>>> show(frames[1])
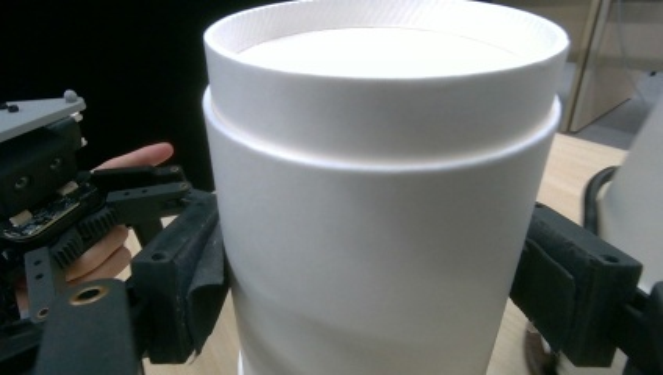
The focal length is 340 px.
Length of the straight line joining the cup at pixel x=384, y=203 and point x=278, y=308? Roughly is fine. 3cm.
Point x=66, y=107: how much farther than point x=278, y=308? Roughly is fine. 12cm.
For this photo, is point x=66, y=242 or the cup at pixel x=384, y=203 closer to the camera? The cup at pixel x=384, y=203.
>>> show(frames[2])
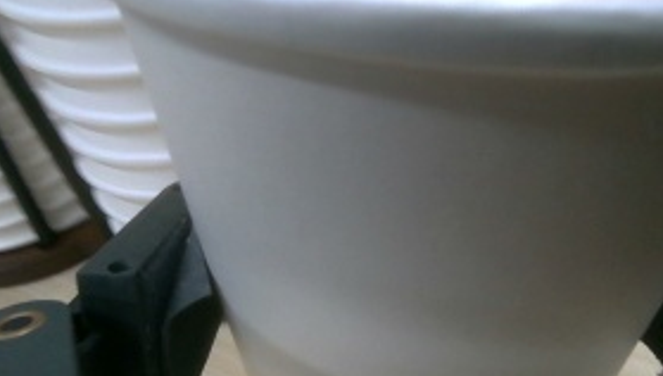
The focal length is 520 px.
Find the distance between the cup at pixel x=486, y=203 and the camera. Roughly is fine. 4cm.
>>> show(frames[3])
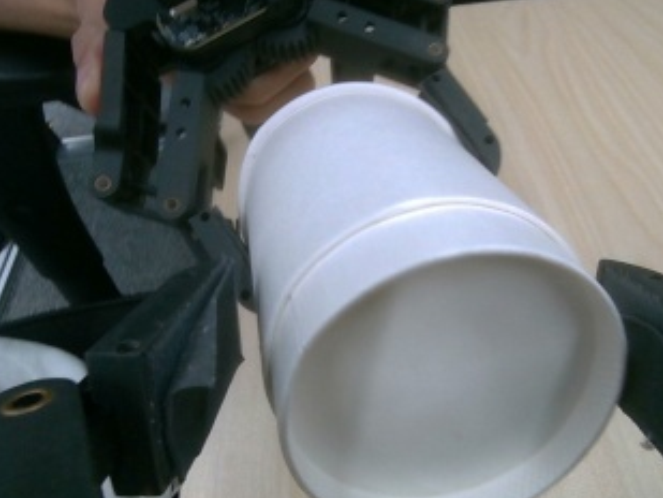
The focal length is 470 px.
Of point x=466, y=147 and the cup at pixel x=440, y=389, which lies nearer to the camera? The cup at pixel x=440, y=389.
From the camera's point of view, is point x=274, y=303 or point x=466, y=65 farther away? Point x=466, y=65.
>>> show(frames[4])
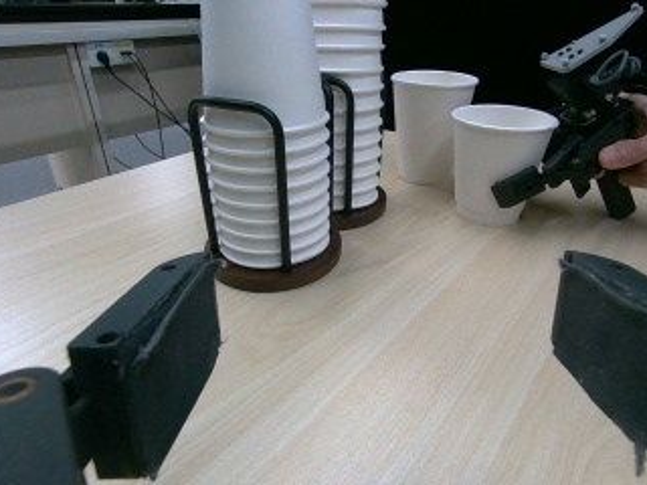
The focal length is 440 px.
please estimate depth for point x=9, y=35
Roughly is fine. 120cm.
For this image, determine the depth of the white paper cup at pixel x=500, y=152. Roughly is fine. 35cm.
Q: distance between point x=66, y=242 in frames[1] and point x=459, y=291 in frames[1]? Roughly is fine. 20cm.
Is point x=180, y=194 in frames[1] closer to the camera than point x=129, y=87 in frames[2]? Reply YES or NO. NO.
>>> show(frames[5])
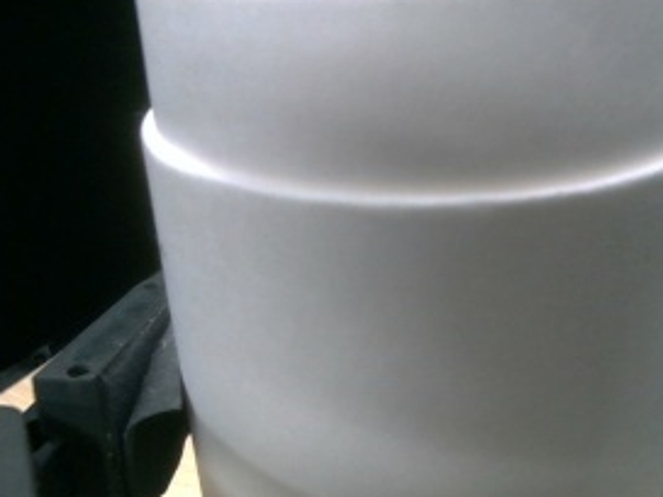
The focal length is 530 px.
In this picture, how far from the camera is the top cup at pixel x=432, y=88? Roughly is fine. 4cm.
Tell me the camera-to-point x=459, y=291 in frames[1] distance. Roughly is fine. 6cm.
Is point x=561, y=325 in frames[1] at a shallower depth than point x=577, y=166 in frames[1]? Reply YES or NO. YES.
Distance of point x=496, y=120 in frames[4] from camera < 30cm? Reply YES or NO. NO.
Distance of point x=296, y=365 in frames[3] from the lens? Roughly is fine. 7cm.
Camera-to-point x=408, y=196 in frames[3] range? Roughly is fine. 7cm.
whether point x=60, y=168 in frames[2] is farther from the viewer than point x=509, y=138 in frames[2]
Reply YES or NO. YES.
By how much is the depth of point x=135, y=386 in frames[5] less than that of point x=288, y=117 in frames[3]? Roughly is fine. 5cm.
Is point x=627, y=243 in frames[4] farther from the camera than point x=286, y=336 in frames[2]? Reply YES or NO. YES.
